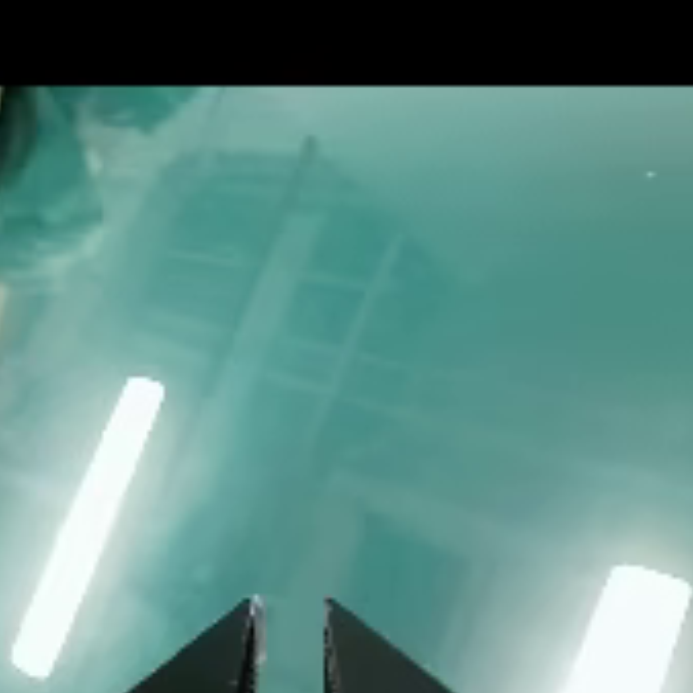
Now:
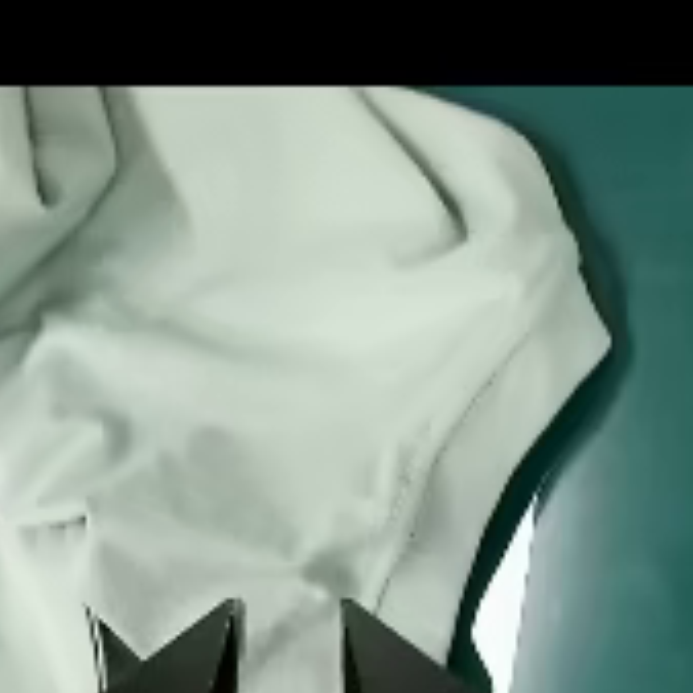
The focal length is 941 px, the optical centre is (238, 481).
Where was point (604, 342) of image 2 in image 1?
out of view
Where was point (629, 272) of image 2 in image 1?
out of view
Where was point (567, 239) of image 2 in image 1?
out of view
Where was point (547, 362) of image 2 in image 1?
out of view
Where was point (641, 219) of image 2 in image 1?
out of view
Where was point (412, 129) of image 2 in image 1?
out of view
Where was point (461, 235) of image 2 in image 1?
out of view
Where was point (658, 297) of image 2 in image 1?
out of view
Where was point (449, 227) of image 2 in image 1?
out of view
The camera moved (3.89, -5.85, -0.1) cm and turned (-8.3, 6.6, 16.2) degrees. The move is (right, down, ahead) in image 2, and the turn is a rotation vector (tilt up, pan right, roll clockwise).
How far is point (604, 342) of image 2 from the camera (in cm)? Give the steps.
In image 1: out of view, so can't triangulate
Estimated depth: about 27.4 cm
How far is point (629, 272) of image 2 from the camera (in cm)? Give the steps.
In image 1: out of view, so can't triangulate
Estimated depth: about 27.8 cm
